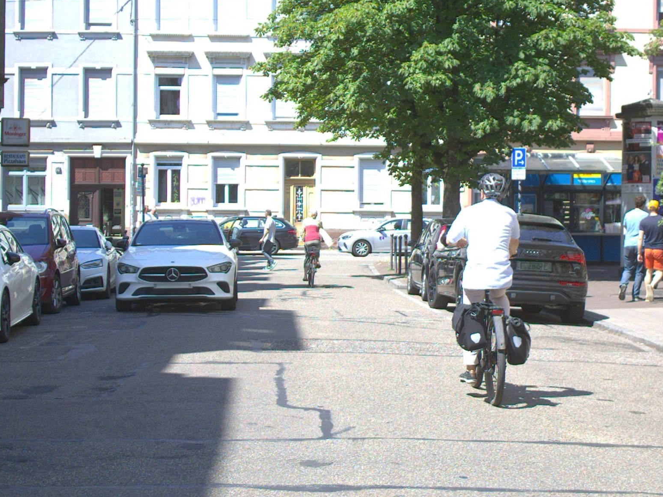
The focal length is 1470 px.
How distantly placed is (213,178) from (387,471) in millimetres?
52311

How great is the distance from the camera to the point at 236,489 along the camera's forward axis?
7999 millimetres

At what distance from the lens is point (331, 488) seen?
26.2 feet

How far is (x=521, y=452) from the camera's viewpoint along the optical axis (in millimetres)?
9331

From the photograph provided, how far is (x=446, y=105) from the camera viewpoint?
32.6 metres

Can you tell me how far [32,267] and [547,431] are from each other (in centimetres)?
994

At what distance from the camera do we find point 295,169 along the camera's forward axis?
60.5 meters

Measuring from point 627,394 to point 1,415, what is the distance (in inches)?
213

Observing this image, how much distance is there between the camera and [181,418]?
10.7m

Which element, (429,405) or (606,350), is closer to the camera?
(429,405)

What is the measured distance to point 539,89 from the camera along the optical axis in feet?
104

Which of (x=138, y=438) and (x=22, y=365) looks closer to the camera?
(x=138, y=438)

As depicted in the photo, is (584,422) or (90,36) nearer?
(584,422)

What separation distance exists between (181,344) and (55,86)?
45.6 metres

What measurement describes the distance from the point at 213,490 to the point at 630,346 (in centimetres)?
1108

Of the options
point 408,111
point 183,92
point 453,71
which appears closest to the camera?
point 453,71

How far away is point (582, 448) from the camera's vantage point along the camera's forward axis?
31.7 feet

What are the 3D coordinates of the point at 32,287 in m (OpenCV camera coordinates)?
(-3.76, 0.48, 18.51)

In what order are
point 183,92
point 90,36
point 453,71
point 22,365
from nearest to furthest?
point 22,365, point 453,71, point 90,36, point 183,92

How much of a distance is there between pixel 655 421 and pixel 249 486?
419cm

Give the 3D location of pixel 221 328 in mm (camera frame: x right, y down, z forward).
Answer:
(-1366, 990, 18235)

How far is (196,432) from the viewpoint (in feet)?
33.3

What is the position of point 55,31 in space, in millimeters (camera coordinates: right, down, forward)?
(-11268, -8809, 59980)
